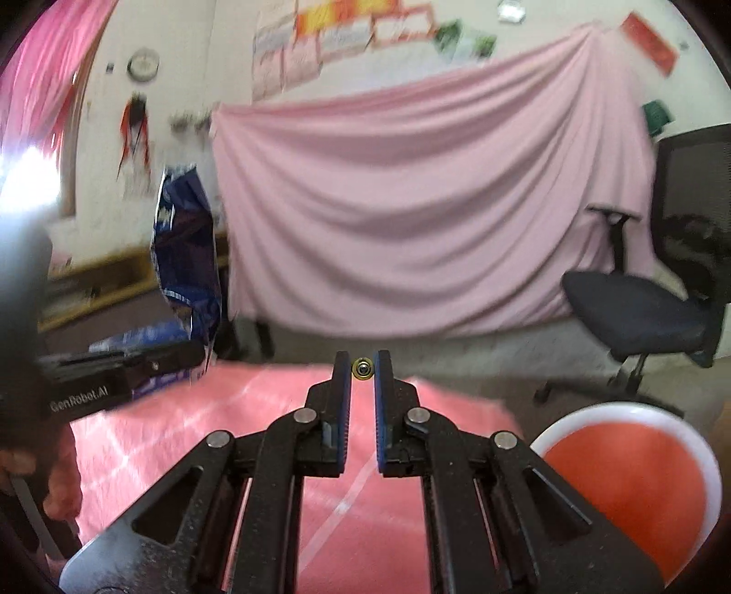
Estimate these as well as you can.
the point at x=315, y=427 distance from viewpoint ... 2.9 inches
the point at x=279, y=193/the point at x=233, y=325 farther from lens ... The point at x=233, y=325
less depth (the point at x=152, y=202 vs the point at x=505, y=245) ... The point at x=505, y=245
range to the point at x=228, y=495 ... 2.0 inches
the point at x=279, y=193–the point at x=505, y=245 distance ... 35.7 inches
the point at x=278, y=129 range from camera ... 40.5 inches
